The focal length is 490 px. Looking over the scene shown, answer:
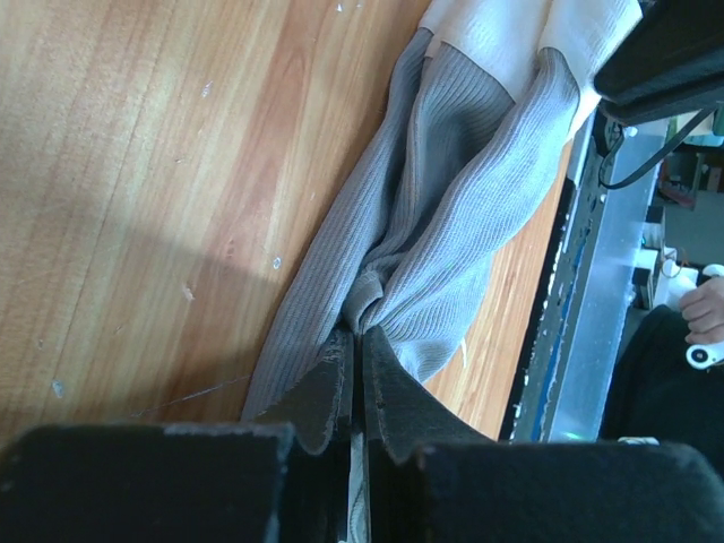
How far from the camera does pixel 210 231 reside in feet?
0.354

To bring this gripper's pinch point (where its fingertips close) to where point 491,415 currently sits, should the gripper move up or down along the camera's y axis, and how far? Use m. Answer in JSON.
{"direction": "down", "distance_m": 0.072}

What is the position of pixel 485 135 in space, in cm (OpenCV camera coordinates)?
(3.8, -4.1, 14.8)

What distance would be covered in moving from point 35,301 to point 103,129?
1.24 inches

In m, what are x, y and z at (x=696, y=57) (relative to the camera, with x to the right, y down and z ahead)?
(0.079, -0.051, 0.115)

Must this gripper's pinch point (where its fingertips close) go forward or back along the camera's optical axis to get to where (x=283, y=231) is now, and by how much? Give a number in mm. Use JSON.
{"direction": "back", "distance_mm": 23}

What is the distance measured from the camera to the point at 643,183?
71.8cm

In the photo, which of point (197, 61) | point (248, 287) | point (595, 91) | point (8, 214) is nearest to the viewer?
point (8, 214)

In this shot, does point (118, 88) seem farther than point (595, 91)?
No

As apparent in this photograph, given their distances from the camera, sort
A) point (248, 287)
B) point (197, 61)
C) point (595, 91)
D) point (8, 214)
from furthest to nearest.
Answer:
point (595, 91), point (248, 287), point (197, 61), point (8, 214)

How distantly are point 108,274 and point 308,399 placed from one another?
0.044m

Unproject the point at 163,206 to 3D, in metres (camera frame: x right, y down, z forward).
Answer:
(-0.040, -0.013, 0.098)

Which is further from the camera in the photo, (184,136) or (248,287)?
(248,287)

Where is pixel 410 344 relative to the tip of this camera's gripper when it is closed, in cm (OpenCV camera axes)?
(1.6, 0.4, 0.2)

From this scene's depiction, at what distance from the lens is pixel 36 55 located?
7.5 cm

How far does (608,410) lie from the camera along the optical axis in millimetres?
923

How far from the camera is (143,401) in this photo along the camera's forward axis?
101mm

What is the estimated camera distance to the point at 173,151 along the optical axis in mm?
97

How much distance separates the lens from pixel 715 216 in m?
4.598

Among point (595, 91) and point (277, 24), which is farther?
point (595, 91)

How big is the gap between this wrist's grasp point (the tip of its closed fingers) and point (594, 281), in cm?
43.2

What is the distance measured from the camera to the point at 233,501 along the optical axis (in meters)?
0.031

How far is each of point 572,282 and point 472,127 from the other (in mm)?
323

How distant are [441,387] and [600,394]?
0.605 meters

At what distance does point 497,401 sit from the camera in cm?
31.1

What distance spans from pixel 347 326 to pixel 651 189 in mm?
847

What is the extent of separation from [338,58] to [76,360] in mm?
97
